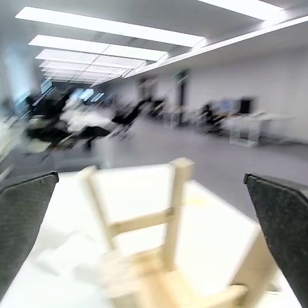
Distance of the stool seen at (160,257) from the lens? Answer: I'd estimate 40.2 cm.
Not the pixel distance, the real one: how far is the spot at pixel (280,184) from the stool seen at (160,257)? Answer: Best guess: 38.6 cm.
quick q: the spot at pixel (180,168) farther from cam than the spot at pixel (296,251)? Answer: yep
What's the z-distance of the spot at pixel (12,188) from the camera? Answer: 7.4 cm from the camera.
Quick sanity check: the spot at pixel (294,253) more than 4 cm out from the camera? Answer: yep
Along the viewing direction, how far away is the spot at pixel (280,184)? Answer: 7.8 cm from the camera.
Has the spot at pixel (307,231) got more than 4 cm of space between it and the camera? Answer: yep
